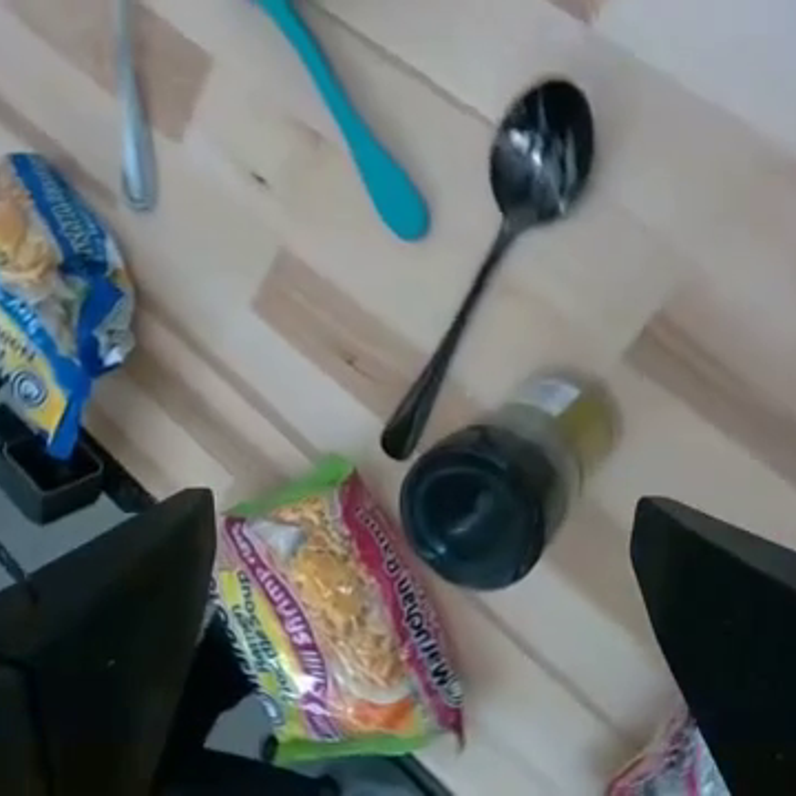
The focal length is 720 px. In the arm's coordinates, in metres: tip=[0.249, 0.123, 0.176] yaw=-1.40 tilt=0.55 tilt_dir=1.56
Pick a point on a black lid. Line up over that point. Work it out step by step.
Black lid: at (476, 496)
Spot straight below the gripper: (653, 338)
Gap right in the image ≈ -0.025 m
Gap up in the image ≈ -0.030 m
Image right, in the arm's axes = (cos(yaw), sin(yaw)) = (cos(-1.40), sin(-1.40)) = (0.170, -0.985)
Image up, in the arm's axes = (-sin(yaw), cos(yaw)) = (0.985, 0.170)
Move = gap right * image right + gap up * image up = -0.025 * (0.170, -0.985) + (-0.030) * (0.985, 0.170) = (-0.034, 0.020) m
New position = tip + move = (0.249, 0.123) + (-0.034, 0.020) = (0.215, 0.143) m
Length of the move = sqrt((-0.034)^2 + 0.020^2) = 0.039 m
Lined up already (within 0.02 m)? 0.039 >= 0.02, so no
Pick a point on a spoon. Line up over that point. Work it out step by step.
Spoon: at (545, 144)
Spot straight below the gripper: (653, 338)
Gap right in the image ≈ -0.038 m
Gap up in the image ≈ 0.068 m
Image right, in the arm's axes = (cos(yaw), sin(yaw)) = (cos(-1.40), sin(-1.40)) = (0.170, -0.985)
Image up, in the arm's axes = (-sin(yaw), cos(yaw)) = (0.985, 0.170)
Move = gap right * image right + gap up * image up = -0.038 * (0.170, -0.985) + 0.068 * (0.985, 0.170) = (0.061, 0.049) m
New position = tip + move = (0.249, 0.123) + (0.061, 0.049) = (0.310, 0.172) m
Length of the move = sqrt(0.061^2 + 0.049^2) = 0.078 m
Lined up already (within 0.02 m)? 0.078 >= 0.02, so no
